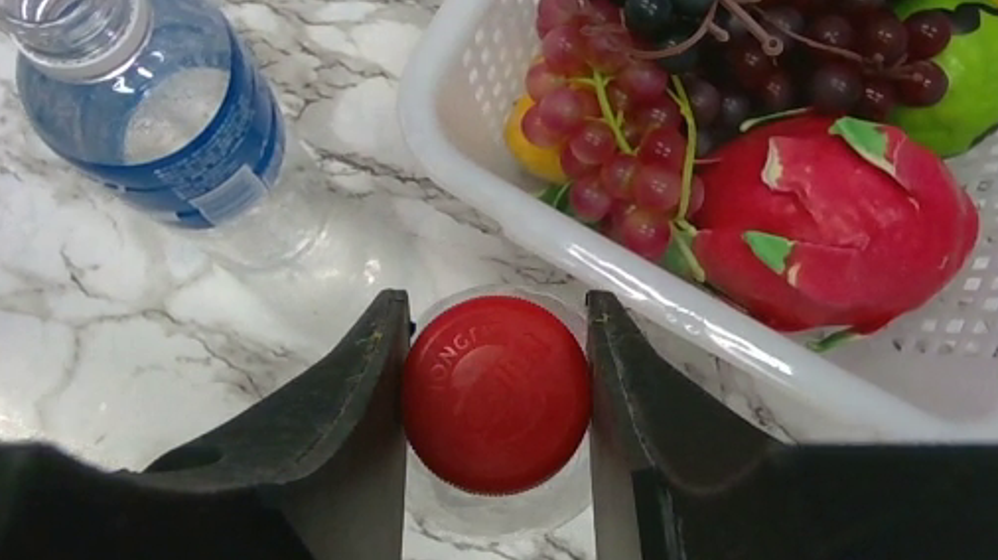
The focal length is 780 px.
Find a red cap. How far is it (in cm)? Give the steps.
Position in the image: (498, 383)
Opposite edges: (497, 296), (497, 493)
Size in the image = 493 - 296 = 197 px
True size ≈ 3.1 cm
Distance from the camera = focal length × true size / size in the image = 780 × 3.1 / 197 = 12.3 cm
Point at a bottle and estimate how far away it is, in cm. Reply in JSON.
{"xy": [142, 87], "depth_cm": 20.1}
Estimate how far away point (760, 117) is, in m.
0.337
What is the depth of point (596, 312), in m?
0.130
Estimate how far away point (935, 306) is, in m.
0.336
